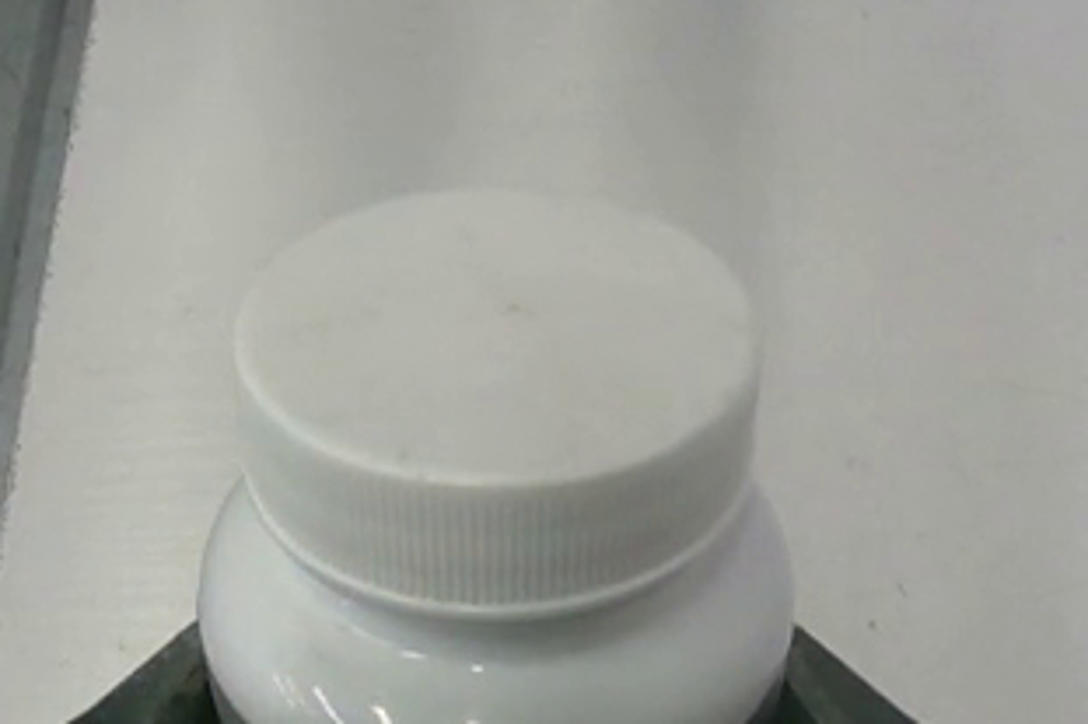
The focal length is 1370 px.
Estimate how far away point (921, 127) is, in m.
0.38
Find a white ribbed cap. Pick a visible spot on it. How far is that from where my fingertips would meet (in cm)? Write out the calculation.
Where the fingertips would meet: at (503, 644), depth: about 14.9 cm
White ribbed cap: at (498, 386), depth: about 9.5 cm
Forward = object depth - fingertip depth = 9.5 - 14.9 = -5.4 cm
Right of the fingertips: about 0.0 cm
Down from the fingertips: about -2.4 cm
Distance = sqrt(forward^2 + right^2 + down^2) = sqrt((-5.4)^2 + 0.0^2 + (-2.4)^2) = 5.9 cm
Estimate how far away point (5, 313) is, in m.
0.39
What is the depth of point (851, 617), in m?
0.34
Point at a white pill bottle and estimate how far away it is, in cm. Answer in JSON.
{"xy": [498, 575], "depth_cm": 9.2}
